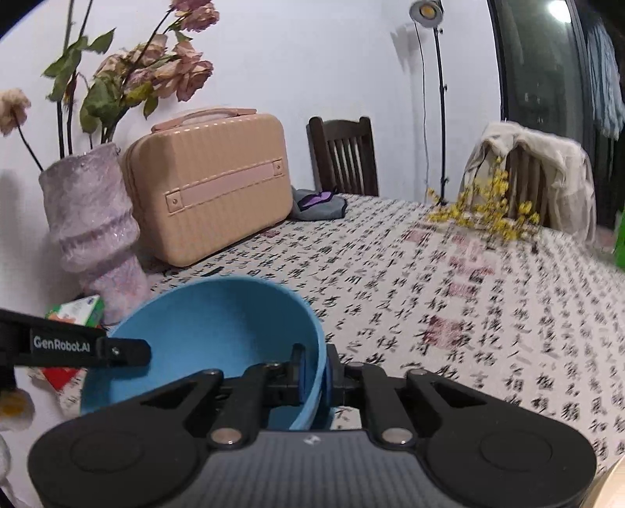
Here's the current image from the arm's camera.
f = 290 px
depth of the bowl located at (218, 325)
0.197 meters

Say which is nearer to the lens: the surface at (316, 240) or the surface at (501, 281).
The surface at (501, 281)

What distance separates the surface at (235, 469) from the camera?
0.044 meters

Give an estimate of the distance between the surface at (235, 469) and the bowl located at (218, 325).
0.162 meters

